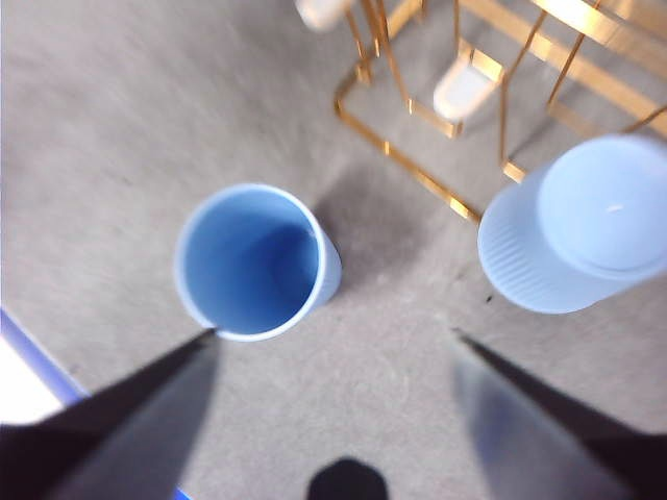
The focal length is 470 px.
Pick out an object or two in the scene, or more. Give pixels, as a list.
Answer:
- gold wire cup rack (417, 104)

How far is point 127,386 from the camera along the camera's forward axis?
9.2 centimetres

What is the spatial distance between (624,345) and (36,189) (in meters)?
0.469

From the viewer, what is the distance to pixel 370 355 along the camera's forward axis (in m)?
0.337

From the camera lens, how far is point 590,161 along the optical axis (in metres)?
0.184

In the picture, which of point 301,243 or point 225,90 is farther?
point 225,90

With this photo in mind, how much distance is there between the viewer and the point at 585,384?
308 millimetres

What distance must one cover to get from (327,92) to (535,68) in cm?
15.1

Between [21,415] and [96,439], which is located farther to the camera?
[21,415]

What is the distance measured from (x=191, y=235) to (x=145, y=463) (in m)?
0.187

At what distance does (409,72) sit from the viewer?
1.159 ft

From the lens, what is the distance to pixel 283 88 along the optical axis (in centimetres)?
37.1

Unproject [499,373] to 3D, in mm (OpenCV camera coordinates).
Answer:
(35, 28, 104)

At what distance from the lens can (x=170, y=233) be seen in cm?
37.6

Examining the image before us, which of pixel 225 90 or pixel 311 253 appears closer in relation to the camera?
pixel 311 253

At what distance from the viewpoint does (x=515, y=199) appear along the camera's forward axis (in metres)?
0.223

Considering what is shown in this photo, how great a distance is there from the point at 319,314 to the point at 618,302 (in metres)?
0.202

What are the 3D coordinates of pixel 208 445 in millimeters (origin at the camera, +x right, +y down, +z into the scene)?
(-99, 148, 354)
